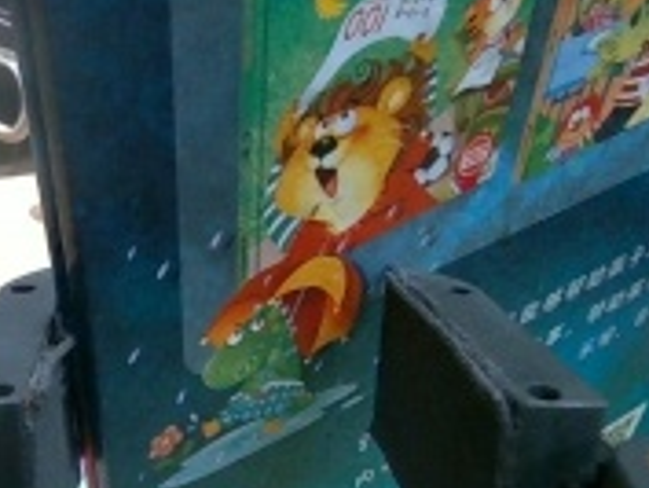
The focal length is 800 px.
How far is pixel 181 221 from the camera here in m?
0.076

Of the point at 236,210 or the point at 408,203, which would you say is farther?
the point at 408,203

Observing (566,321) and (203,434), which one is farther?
(566,321)

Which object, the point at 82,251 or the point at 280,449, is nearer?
the point at 82,251

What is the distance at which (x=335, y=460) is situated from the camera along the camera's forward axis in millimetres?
124

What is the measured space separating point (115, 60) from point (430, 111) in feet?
0.145

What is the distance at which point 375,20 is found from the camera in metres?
0.086

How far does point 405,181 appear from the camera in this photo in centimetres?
10.0

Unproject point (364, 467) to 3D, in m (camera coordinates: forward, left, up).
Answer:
(0.136, -0.006, -0.038)

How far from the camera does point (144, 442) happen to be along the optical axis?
88mm

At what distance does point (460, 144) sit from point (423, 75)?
0.047 feet

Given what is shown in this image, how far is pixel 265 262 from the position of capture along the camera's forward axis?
0.284ft

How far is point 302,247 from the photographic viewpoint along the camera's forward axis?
90mm

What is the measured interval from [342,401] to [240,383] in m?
0.026

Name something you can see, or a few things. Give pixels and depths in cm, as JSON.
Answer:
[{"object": "book", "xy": [328, 214], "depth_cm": 9.1}]

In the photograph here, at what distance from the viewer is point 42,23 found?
0.059m

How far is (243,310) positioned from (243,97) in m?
0.024

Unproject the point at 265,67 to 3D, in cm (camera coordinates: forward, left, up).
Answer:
(7.7, 0.6, 1.7)
